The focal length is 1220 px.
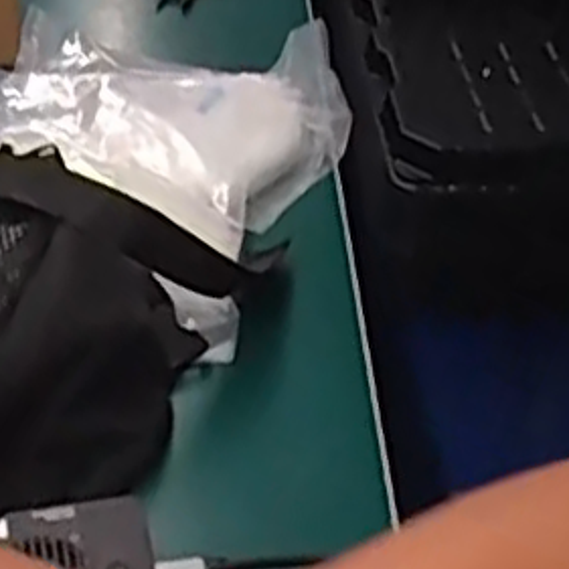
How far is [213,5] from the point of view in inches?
34.17

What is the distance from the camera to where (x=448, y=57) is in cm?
90.1

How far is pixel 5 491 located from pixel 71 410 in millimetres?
50

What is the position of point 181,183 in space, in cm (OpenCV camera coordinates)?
(-5.7, -5.6, 67.0)

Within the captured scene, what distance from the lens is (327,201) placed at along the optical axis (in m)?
0.68

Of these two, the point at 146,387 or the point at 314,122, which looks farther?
the point at 314,122

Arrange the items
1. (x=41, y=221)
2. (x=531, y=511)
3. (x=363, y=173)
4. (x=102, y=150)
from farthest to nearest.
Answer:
1. (x=363, y=173)
2. (x=102, y=150)
3. (x=41, y=221)
4. (x=531, y=511)

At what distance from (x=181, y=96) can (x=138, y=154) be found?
0.197ft

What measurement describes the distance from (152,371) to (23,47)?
301 mm

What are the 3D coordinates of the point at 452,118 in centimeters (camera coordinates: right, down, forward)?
(11.7, -11.6, 85.8)

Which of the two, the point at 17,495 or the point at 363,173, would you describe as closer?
the point at 17,495

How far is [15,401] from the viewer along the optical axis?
1.619 ft

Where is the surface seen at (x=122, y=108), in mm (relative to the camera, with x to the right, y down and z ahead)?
(-95, -104, 708)

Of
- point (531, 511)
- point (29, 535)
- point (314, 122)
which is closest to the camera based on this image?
point (531, 511)

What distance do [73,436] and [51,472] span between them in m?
0.02

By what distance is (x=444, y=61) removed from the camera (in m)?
0.90

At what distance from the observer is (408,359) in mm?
913

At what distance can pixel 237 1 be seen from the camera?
869 mm

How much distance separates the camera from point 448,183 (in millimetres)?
792

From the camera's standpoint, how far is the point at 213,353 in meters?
0.60

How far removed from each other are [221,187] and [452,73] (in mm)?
287

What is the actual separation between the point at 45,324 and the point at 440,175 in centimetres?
35.9
